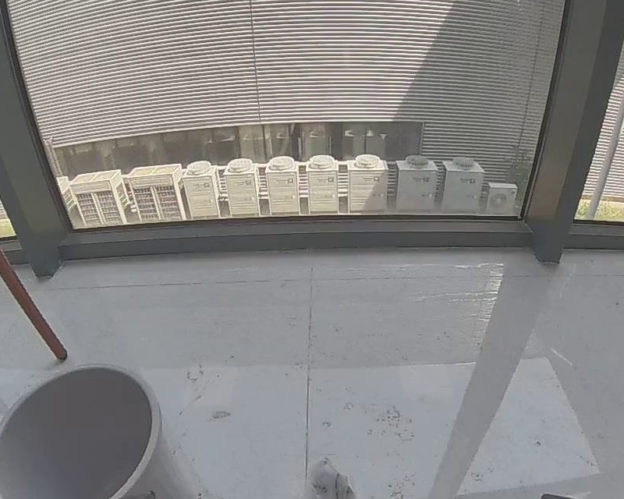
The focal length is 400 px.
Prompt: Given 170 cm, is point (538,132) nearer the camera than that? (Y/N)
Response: Y

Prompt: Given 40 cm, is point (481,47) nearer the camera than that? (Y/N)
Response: N

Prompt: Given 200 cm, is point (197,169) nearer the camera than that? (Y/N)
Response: Y

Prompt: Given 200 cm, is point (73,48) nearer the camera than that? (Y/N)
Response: Y

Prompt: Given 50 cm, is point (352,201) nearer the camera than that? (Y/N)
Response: N

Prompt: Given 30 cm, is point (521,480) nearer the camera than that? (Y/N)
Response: N

